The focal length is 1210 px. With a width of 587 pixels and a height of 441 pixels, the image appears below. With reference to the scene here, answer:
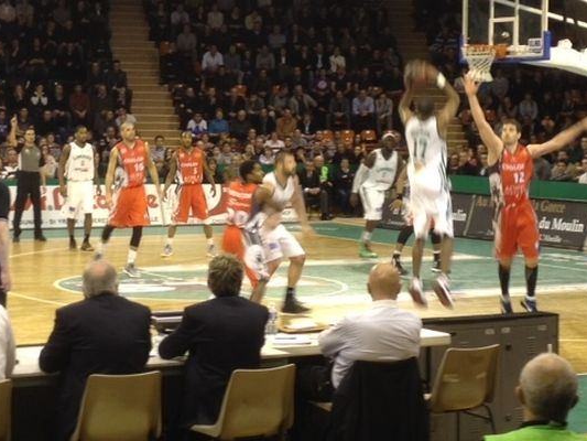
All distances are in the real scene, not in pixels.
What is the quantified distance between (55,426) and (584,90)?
25489 mm

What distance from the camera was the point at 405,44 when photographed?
34.8m

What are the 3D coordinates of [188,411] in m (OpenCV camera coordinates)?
(-0.62, 1.12, 7.09)

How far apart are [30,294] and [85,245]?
5284mm

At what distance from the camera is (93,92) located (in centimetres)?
2812

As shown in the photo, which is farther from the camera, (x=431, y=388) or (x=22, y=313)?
(x=22, y=313)

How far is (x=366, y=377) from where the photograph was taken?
22.3ft

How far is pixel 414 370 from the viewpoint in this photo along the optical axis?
691 centimetres

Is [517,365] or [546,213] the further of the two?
[546,213]

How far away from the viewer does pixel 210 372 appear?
23.3 feet

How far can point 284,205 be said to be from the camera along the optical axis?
12.1 m

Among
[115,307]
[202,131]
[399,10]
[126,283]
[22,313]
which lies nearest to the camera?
[115,307]

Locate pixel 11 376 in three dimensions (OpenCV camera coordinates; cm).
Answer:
(-160, 88, 682)

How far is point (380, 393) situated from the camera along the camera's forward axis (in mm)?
6783

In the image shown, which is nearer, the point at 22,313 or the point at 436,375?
the point at 436,375

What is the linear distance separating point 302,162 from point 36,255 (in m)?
9.35

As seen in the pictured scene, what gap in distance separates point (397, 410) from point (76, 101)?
21928 mm

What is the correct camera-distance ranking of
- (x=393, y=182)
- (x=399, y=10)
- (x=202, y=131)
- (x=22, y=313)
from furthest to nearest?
(x=399, y=10), (x=202, y=131), (x=393, y=182), (x=22, y=313)

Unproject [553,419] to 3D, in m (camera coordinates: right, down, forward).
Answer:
(0.98, 0.75, 4.56)

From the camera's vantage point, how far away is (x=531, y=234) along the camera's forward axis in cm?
1207

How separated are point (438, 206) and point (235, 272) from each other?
6.24 metres

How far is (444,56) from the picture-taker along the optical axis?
32.6m

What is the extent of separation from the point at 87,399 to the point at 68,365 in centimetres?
34
